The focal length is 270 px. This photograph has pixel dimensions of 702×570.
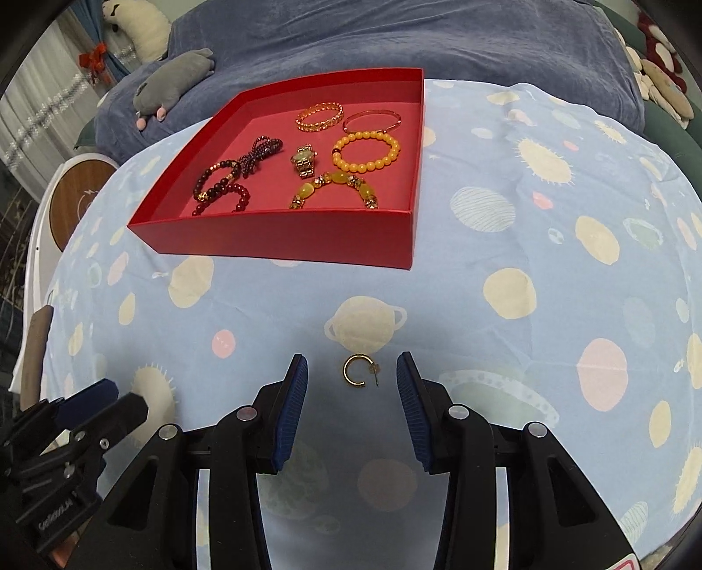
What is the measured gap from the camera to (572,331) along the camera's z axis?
0.399ft

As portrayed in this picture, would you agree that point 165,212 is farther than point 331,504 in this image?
Yes

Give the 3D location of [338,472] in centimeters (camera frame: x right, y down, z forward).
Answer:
(-0.7, 9.0, 11.6)

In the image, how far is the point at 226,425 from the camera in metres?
0.069

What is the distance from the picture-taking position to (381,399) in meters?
0.130

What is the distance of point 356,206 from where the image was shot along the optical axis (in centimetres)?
19.0

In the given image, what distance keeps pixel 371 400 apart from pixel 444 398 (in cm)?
5.1

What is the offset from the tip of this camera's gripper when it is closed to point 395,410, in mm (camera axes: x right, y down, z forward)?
(20, 21, -3)

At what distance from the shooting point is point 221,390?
147 mm

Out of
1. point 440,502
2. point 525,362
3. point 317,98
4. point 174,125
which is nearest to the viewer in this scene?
point 440,502

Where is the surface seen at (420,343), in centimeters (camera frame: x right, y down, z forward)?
(3.6, 2.5, 13.9)

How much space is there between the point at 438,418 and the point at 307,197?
18.3 cm

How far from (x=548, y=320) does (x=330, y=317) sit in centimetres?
12.9

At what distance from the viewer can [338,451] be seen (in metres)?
0.121

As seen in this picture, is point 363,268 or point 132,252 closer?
point 363,268

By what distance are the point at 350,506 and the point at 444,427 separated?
0.260 ft

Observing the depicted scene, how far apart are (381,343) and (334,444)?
0.195 ft

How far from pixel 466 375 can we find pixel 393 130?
0.755 ft

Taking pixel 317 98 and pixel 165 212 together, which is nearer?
pixel 165 212

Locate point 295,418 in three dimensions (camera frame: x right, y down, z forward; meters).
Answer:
(-0.021, 0.045, 0.092)

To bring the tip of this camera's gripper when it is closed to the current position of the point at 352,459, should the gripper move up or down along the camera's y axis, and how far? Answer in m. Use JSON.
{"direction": "down", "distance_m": 0.045}

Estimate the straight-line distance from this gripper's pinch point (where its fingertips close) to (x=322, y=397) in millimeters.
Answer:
25

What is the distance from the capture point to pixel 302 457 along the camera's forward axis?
0.401 feet

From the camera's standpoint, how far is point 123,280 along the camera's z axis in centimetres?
21.6

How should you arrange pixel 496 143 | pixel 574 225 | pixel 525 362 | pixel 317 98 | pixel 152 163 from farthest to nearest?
1. pixel 152 163
2. pixel 317 98
3. pixel 496 143
4. pixel 574 225
5. pixel 525 362

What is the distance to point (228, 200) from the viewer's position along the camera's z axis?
0.742 feet

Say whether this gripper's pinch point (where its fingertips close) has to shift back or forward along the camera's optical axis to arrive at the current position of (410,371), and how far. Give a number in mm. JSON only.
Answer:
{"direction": "back", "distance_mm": 25}
